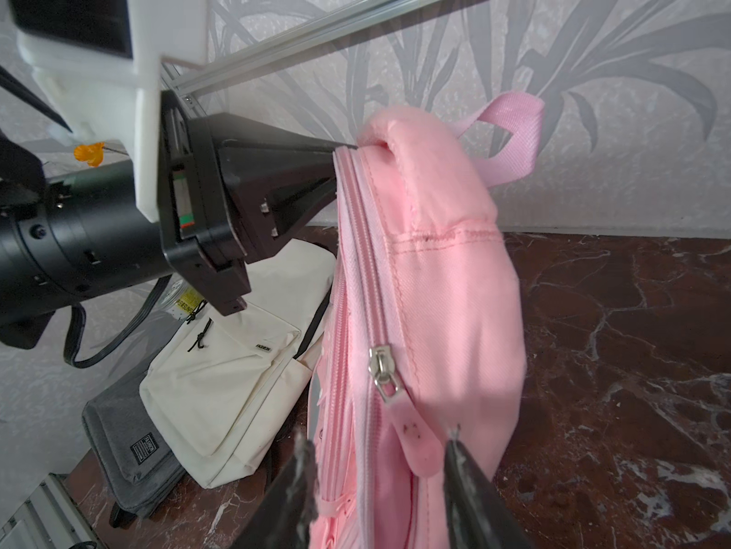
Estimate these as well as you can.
[INFO] deeper object, the spot at (x=288, y=512) vs the spot at (x=487, y=258): The spot at (x=487, y=258).
[INFO] measured depth of the spot at (x=561, y=306): 45.8 centimetres.
[INFO] which farther the spot at (x=189, y=430) vs the spot at (x=233, y=252): The spot at (x=189, y=430).
[INFO] distance from camera to the spot at (x=186, y=460): 47.6 centimetres.
[INFO] depth reading for the spot at (x=730, y=133): 38.1 centimetres.
[INFO] the spot at (x=487, y=258) / the spot at (x=288, y=512) distance: 11.2 centimetres.
[INFO] distance between the spot at (x=189, y=430) and the spot at (x=233, y=252): 48.8 centimetres.
